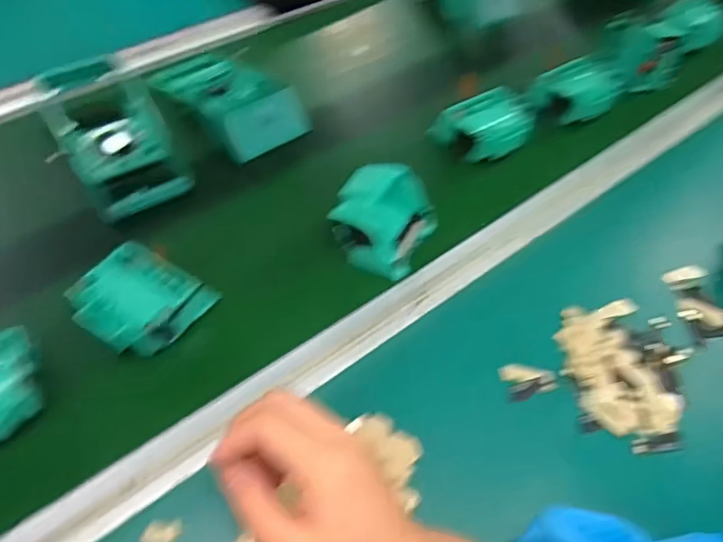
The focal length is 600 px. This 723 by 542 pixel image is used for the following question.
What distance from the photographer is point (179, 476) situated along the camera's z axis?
38.5cm

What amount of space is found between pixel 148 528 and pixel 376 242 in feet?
0.850

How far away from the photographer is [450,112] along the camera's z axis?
59.0 cm

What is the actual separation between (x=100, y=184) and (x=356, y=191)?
241mm

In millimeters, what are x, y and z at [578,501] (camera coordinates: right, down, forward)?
(194, 207, 534)

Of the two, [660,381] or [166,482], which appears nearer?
[166,482]

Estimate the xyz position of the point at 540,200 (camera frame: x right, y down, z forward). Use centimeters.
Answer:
(16.9, -6.7, 56.1)

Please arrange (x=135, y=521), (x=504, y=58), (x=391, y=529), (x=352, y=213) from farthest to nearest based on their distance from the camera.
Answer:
(x=504, y=58), (x=352, y=213), (x=135, y=521), (x=391, y=529)

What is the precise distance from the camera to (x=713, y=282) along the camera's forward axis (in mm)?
534

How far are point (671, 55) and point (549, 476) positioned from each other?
0.489 meters

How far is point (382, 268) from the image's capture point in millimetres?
493

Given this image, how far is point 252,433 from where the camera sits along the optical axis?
1.009 feet

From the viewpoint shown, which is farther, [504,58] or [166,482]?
[504,58]

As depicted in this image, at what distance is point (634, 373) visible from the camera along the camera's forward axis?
17.91 inches

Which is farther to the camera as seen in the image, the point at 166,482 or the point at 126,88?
the point at 126,88

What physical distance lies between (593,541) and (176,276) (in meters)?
0.327

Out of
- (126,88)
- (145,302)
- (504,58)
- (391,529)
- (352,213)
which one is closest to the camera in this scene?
(391,529)

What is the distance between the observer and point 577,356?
1.518 ft

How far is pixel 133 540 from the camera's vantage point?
1.194 feet

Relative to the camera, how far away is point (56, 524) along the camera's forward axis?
369 millimetres

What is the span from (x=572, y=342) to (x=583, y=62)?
35.7cm

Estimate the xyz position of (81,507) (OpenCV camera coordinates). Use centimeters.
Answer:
(-17.7, 14.9, 37.6)

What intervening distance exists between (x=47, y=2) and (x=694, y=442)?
94.9 centimetres
